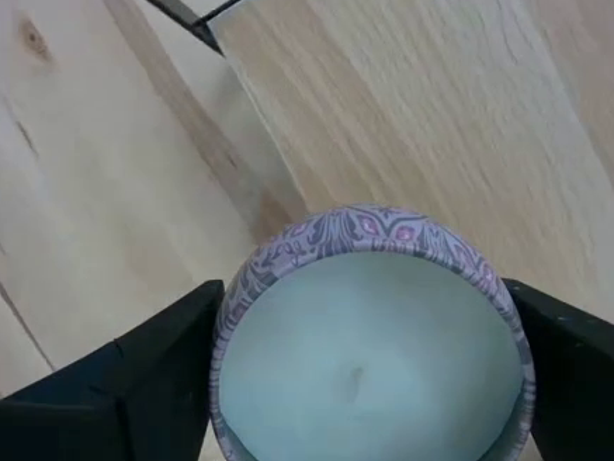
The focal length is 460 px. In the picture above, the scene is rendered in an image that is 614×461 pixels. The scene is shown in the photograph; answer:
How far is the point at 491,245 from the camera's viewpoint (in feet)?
0.47

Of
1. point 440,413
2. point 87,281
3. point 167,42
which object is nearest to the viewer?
point 440,413

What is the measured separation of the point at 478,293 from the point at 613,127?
0.09 metres

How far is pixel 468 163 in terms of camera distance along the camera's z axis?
0.14 m

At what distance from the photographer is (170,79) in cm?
19.4

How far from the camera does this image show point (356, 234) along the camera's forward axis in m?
0.08

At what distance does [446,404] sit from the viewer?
0.296 feet

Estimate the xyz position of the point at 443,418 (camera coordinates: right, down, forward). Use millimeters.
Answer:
(28, 38, 91)

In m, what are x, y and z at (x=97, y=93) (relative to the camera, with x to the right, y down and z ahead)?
(-0.091, -0.059, 0.199)

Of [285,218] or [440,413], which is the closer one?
[440,413]

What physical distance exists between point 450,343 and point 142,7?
18.2 cm

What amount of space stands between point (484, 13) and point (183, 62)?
12.1cm

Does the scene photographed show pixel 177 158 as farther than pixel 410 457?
Yes

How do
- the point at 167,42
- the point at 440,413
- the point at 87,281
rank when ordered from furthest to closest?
the point at 87,281 → the point at 167,42 → the point at 440,413

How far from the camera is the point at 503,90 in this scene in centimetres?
13.4

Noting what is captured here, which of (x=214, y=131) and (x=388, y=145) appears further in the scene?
(x=214, y=131)

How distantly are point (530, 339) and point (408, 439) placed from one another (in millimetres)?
32

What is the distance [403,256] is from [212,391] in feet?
0.14

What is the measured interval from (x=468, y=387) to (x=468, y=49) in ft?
0.32

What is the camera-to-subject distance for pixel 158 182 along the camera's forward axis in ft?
0.66

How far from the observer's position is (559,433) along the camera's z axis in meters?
0.08

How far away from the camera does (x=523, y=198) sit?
138 mm

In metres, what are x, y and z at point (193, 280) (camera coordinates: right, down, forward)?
(-0.051, 0.022, 0.206)
